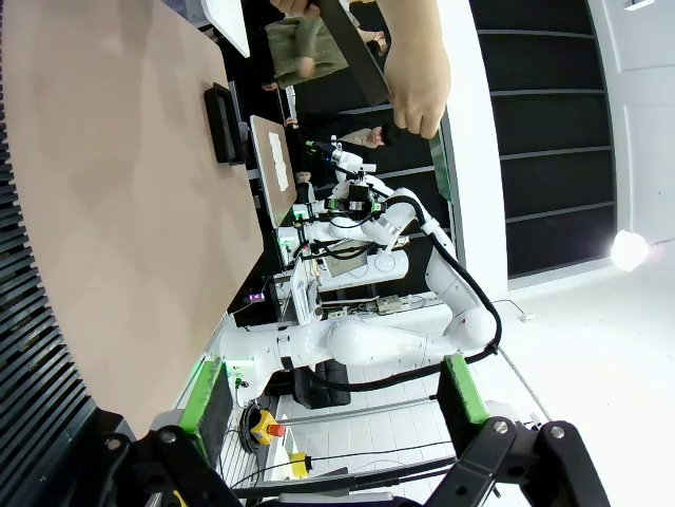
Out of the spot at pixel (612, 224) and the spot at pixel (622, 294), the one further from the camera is the spot at pixel (612, 224).
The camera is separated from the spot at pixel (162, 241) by 0.48 m.
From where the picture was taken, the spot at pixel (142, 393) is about 0.36 m away.
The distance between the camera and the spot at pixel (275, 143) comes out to 2.40 m.
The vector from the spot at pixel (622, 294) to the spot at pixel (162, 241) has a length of 5.45 m.
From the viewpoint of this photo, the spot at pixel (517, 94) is 4.30 m away.
